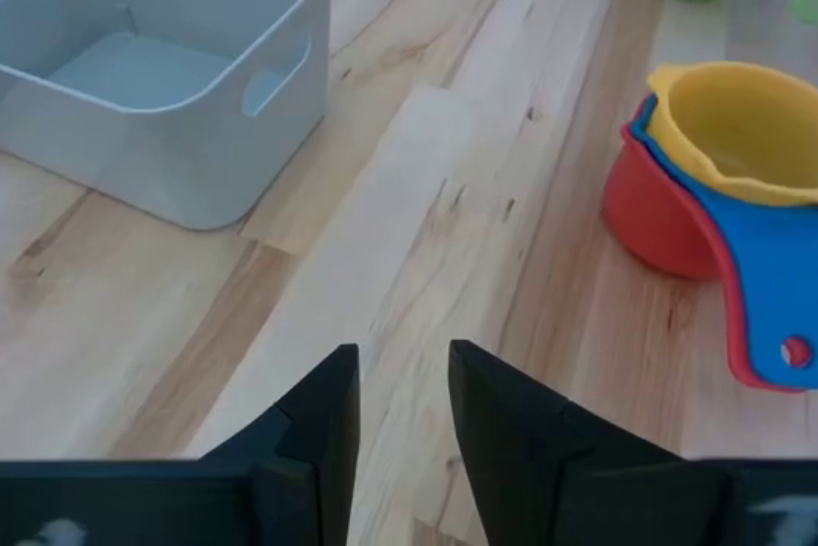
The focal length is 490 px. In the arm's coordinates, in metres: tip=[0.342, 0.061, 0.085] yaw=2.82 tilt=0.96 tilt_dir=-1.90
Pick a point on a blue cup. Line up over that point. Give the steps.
Blue cup: at (756, 288)
Going straight down, the gripper lands at: (384, 469)
Gap right in the picture ≈ 0.131 m
Gap up in the picture ≈ 0.048 m
Picture right, in the arm's axes = (cos(yaw), sin(yaw)) = (cos(2.82), sin(2.82)) = (-0.949, 0.316)
Picture up, in the arm's axes = (-sin(yaw), cos(yaw)) = (-0.316, -0.949)
Move = gap right × picture right + gap up × picture up = 0.131 × (-0.949, 0.316) + 0.048 × (-0.316, -0.949) = (-0.139, -0.004) m
Goal = tip + move = (0.342, 0.061) + (-0.139, -0.004) = (0.203, 0.057) m
Length of the move = √((-0.139)² + (-0.004)²) = 0.139 m
Lined up before moving (within 0.02 m)? 0.139 ≥ 0.02, so no
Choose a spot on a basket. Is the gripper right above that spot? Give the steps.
Basket: at (128, 91)
Going straight down, the gripper lands at: (384, 469)
Gap right in the picture ≈ -0.155 m
Gap up in the picture ≈ 0.227 m
Picture right, in the arm's axes = (cos(yaw), sin(yaw)) = (cos(2.82), sin(2.82)) = (-0.949, 0.316)
Picture up, in the arm's axes = (-sin(yaw), cos(yaw)) = (-0.316, -0.949)
Move = gap right × picture right + gap up × picture up = -0.155 × (-0.949, 0.316) + 0.227 × (-0.316, -0.949) = (0.075, -0.264) m
Goal = tip + move = (0.342, 0.061) + (0.075, -0.264) = (0.417, -0.203) m
Length of the move = √(0.075² + (-0.264)²) = 0.274 m
Lined up (within 0.02 m)? 0.274 ≥ 0.02, so no
